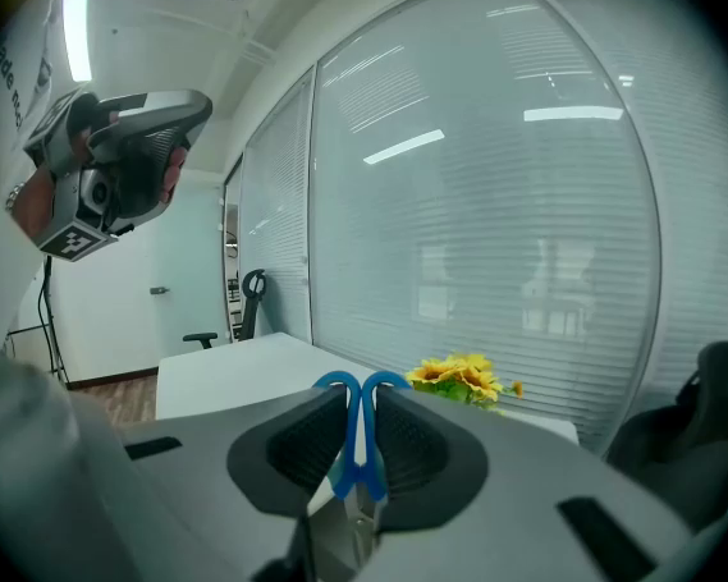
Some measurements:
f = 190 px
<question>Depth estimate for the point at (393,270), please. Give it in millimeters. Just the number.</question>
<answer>547</answer>
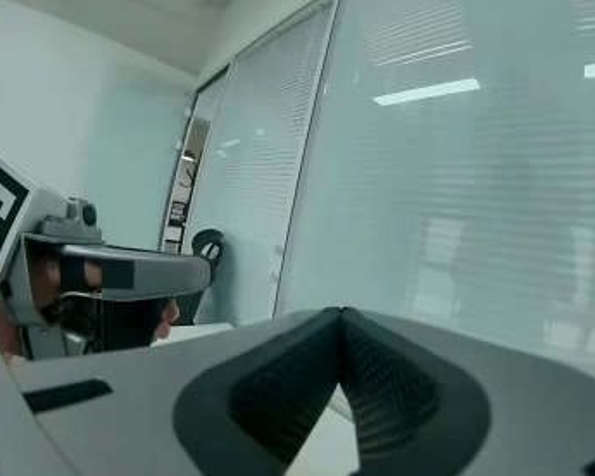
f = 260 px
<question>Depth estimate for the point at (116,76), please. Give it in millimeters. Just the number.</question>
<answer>1801</answer>
